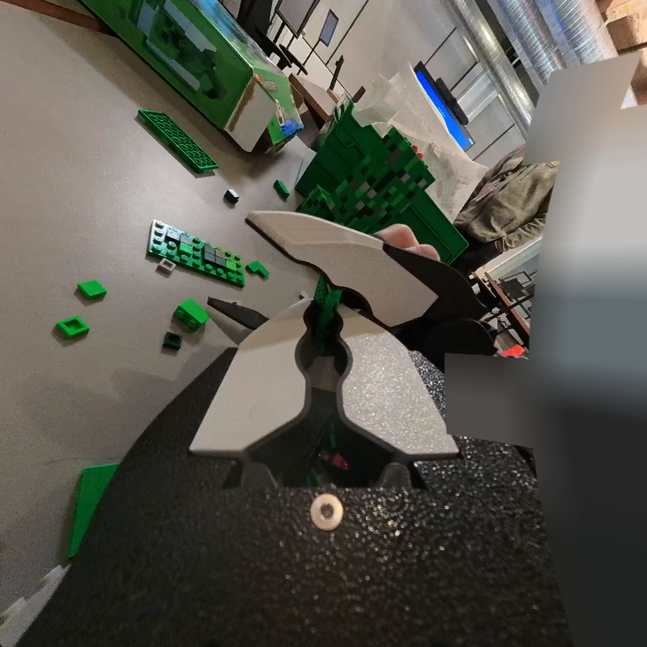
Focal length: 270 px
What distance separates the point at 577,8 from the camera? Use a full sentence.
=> The distance between the lens and the point at 577,8 is 295.7 cm.
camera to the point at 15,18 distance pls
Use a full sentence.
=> Relative to the camera, the point at 15,18 sits at a depth of 19.8 cm.
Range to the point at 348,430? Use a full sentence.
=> Measured from the camera, the point at 348,430 is 7.0 cm away.
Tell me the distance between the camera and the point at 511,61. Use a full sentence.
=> Looking through the camera, the point at 511,61 is about 477.6 cm away.
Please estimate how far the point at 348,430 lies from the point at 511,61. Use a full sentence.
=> Taking depth into account, the point at 348,430 and the point at 511,61 are 738.7 cm apart.
